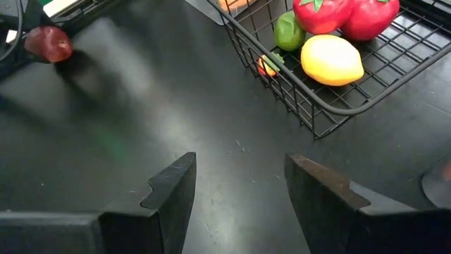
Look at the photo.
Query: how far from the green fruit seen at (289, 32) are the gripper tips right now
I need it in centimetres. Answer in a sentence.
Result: I estimate 26.4 cm.
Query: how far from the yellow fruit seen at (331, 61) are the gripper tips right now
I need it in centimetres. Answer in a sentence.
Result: I estimate 22.0 cm.
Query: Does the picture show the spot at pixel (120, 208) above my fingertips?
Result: No.
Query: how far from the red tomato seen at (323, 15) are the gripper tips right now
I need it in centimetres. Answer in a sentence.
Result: I estimate 23.1 cm.
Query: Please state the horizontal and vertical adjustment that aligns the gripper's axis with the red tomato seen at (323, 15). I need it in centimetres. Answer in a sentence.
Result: Shift 10.1 cm right and 8.2 cm up.
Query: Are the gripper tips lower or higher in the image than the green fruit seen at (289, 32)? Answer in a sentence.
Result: The gripper tips are lower in the image.
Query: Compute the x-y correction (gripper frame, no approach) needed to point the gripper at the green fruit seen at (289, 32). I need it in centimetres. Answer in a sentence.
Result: Move 7.7 cm right and 6.5 cm up.
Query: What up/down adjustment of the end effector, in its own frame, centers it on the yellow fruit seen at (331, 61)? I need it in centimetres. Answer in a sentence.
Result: Move 3.2 cm up.
